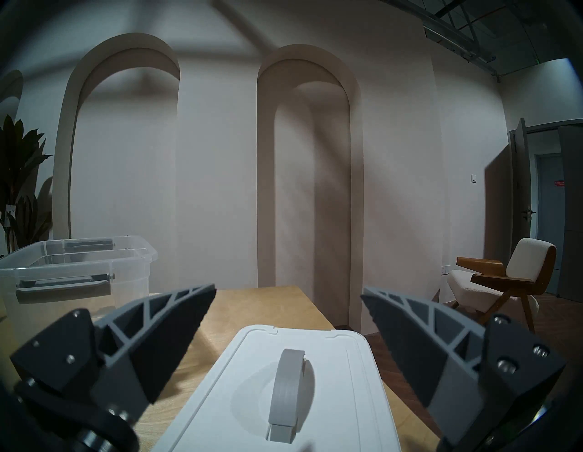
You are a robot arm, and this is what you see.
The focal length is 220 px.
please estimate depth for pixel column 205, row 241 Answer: 4.4ft
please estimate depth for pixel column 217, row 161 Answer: 4.4ft
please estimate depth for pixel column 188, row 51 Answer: 4.1ft
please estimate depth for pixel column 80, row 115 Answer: 4.1ft
